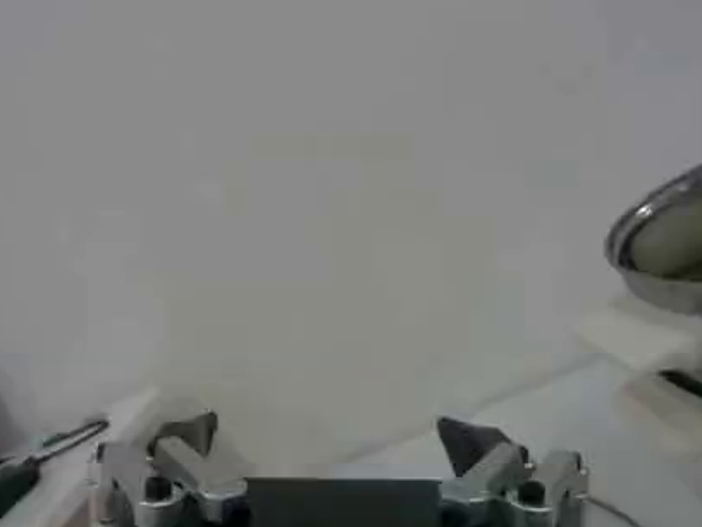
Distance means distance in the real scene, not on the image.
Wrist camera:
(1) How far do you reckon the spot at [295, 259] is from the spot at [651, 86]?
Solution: ~42.9 centimetres
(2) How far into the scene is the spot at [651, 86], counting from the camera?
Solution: ~63.4 centimetres
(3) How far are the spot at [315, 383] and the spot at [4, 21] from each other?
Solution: ~57.8 centimetres
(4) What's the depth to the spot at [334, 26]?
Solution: ~63.4 centimetres
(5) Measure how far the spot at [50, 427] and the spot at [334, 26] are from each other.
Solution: ~64.1 centimetres
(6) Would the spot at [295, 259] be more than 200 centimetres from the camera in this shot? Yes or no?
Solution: No
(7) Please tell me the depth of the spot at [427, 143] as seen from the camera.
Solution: ~65.8 centimetres
